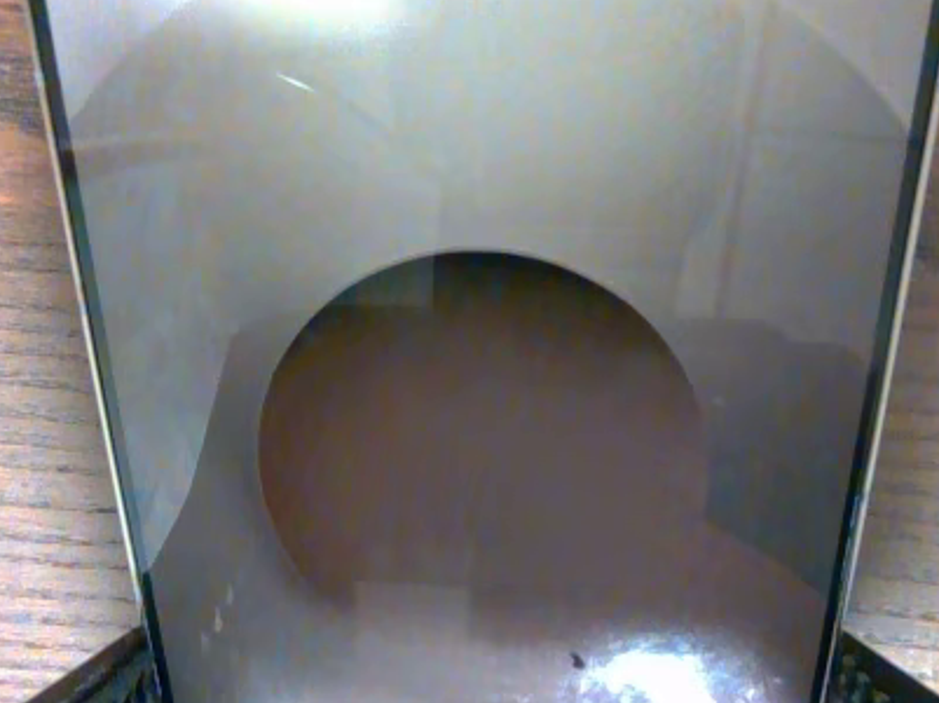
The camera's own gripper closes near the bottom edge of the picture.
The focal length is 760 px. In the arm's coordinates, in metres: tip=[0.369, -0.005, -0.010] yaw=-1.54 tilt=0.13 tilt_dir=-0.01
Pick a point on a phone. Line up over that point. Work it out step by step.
Phone: pixel (492, 226)
Spot straight below the gripper: (499, 673)
Error right in the picture ≈ 0.000 m
Error up in the picture ≈ 0.055 m
Picture right, in the arm's axes = (cos(yaw), sin(yaw)) = (cos(-1.54), sin(-1.54)) = (0.031, -1.000)
Picture up, in the arm's axes = (-sin(yaw), cos(yaw)) = (1.000, 0.031)
Move = error right × picture right + error up × picture up = 0.000 × (0.031, -1.000) + 0.055 × (1.000, 0.031) = (0.055, 0.002) m
New position = tip + move = (0.369, -0.005) + (0.055, 0.002) = (0.424, -0.003) m
Distance to move = √(0.055² + 0.002²) = 0.055 m
Already lined up (within 0.02 m)? 0.055 ≥ 0.02, so no
